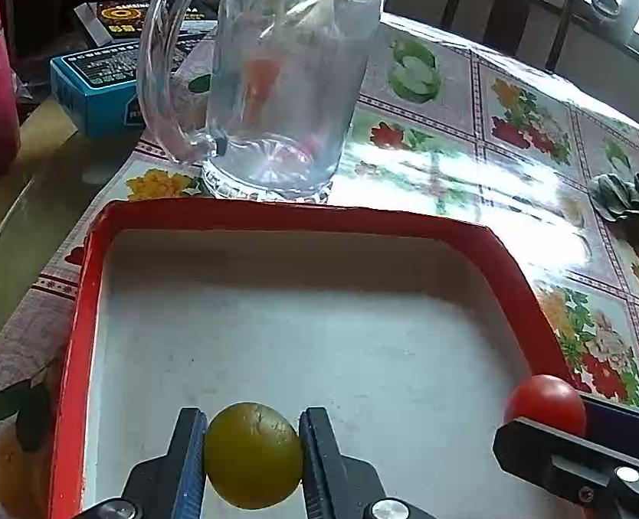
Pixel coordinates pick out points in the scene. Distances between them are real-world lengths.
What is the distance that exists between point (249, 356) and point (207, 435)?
0.275 ft

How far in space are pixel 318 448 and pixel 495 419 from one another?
0.440ft

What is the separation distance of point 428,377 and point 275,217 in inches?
4.06

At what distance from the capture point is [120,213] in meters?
0.20

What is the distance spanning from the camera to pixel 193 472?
9.2cm

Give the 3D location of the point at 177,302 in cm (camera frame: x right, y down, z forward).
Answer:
(-6.2, 1.9, 20.0)

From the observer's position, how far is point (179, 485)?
81 mm

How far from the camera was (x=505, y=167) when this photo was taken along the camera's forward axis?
370 millimetres

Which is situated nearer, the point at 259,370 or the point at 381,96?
the point at 259,370

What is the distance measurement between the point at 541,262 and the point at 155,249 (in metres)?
0.25

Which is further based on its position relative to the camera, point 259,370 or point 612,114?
point 612,114

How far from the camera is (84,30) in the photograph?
0.40 m

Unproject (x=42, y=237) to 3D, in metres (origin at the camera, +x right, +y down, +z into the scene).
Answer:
(-0.145, -0.014, 0.219)

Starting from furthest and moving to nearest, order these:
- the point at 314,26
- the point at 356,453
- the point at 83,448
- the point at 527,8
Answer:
the point at 527,8, the point at 314,26, the point at 356,453, the point at 83,448

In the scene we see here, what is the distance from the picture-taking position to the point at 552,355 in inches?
8.06

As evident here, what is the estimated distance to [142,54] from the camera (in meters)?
0.18

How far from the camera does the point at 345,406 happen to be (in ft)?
0.61

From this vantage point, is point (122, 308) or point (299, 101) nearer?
point (122, 308)

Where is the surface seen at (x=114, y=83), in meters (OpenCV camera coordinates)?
(-0.131, -0.121, 0.277)

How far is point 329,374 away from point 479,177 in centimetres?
22.7

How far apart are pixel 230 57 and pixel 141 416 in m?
0.17

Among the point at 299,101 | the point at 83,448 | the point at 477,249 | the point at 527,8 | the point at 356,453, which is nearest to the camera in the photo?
the point at 83,448

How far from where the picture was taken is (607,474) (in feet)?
0.35
